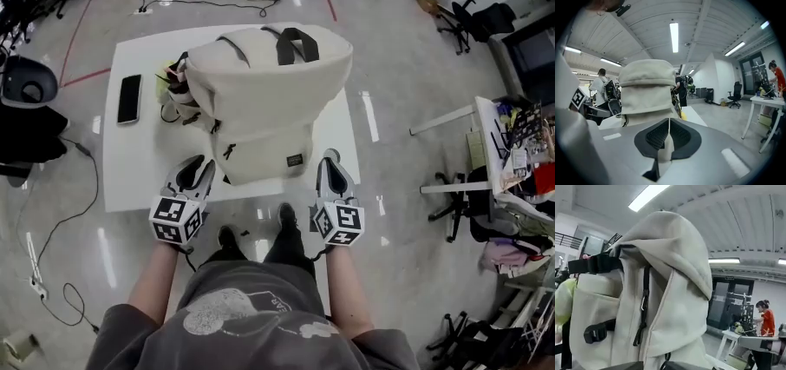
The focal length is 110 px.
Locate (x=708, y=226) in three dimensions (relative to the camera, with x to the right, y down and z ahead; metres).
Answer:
(0.893, -1.236, 2.649)

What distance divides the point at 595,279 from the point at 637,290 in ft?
0.23

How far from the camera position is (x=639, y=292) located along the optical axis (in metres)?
0.17

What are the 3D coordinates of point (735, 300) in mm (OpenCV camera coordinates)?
(2740, 836, 4295)

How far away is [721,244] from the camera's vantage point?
3.16m

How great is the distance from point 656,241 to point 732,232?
2993mm

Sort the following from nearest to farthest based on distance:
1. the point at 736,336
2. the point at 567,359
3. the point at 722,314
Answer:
the point at 567,359 → the point at 736,336 → the point at 722,314

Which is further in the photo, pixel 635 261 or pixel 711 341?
pixel 711 341

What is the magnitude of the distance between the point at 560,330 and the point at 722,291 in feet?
17.62

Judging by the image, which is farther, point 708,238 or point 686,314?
point 708,238

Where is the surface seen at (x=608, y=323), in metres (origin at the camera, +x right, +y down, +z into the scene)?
(-0.095, 0.067, 0.141)

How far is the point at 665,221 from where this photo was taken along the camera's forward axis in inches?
7.40

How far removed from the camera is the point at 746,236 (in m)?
2.49

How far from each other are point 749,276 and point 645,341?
4996 millimetres

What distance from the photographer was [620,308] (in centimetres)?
15.5

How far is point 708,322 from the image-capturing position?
4643mm

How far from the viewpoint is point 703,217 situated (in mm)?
2427

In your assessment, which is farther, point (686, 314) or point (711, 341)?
point (711, 341)

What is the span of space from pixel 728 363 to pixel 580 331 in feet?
8.38

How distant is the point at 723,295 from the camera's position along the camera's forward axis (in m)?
4.74

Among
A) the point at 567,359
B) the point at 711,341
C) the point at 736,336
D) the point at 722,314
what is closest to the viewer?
the point at 567,359

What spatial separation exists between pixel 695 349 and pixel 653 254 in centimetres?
25.9

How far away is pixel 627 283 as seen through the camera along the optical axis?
0.17 metres
